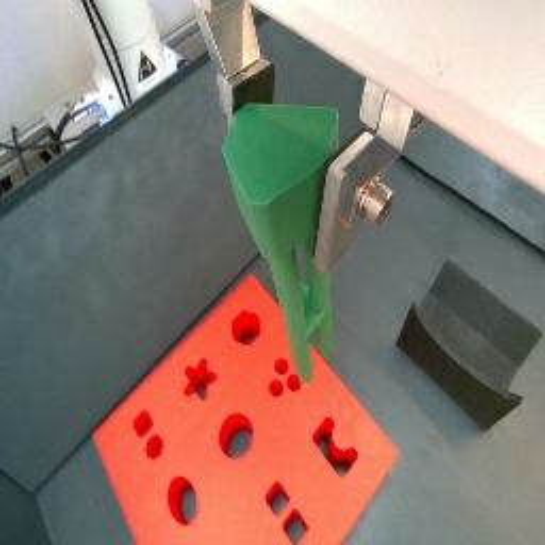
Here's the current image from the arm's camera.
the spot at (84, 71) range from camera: 83.4 cm
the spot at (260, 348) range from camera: 39.0 cm
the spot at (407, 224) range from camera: 51.1 cm
